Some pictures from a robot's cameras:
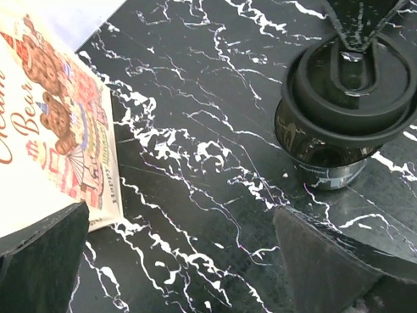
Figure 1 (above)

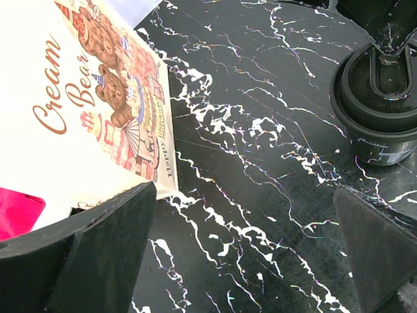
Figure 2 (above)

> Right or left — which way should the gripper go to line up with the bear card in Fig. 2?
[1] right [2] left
[2]
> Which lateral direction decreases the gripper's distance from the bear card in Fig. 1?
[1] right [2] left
[2]
